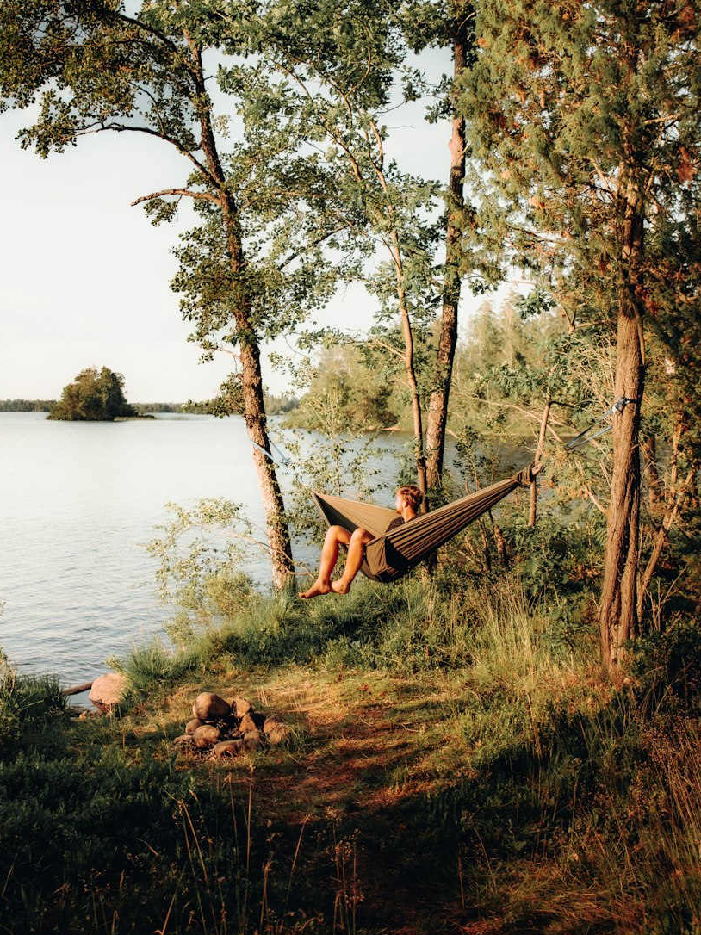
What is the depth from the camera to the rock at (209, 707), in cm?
525.8
